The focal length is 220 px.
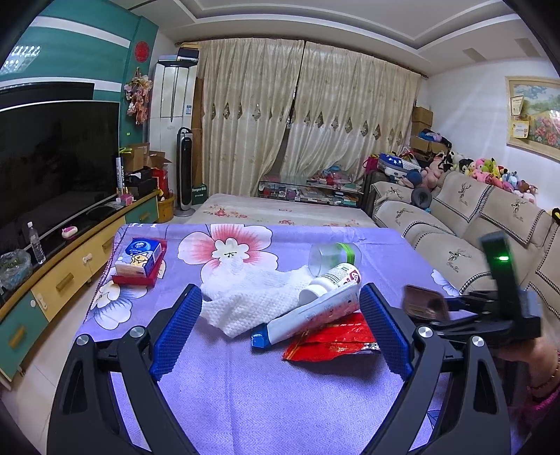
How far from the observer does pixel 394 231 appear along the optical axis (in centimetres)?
47.0

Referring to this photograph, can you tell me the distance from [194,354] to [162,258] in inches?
7.35

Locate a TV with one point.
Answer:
[53, 158]

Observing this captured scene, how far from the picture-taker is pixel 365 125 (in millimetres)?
2417

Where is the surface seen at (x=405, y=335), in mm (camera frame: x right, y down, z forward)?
(49, 41, 65)

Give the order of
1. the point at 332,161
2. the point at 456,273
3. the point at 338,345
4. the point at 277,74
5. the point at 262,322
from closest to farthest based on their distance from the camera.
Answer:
the point at 338,345, the point at 262,322, the point at 456,273, the point at 277,74, the point at 332,161

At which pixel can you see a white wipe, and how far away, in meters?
[245,301], 0.216 meters

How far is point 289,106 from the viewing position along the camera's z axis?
238.4 centimetres

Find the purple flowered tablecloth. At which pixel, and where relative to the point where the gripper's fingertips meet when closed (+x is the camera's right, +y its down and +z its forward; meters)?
(280, 392), offset (0.002, 0.112, 0.024)

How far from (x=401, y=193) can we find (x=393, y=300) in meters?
2.035

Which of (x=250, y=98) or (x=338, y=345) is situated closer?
(x=338, y=345)

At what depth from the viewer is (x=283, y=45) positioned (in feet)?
6.530

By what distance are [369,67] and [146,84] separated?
2.712m

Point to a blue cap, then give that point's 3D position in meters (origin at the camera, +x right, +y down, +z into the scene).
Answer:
(260, 336), at (-0.018, 0.110, 0.205)

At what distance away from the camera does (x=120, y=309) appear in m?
0.204

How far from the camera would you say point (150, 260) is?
0.272m

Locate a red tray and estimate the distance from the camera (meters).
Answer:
(153, 276), 0.265 meters

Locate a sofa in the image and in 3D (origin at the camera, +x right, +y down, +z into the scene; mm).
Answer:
[455, 228], at (1584, -24, 1440)

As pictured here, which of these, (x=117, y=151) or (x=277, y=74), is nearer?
(x=117, y=151)

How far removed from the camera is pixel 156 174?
1912mm

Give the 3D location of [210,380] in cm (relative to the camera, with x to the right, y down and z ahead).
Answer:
(-6.2, 13.8, 15.7)

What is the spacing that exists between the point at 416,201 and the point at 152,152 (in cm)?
280.8

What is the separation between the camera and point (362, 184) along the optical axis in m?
2.582
